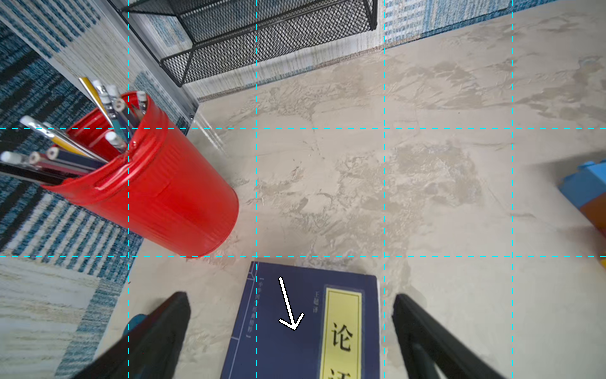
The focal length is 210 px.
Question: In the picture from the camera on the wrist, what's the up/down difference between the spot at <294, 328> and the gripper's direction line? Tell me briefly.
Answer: That's 93 mm down, gripper frame.

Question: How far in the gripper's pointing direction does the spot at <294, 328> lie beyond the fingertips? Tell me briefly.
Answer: Roughly 44 mm.

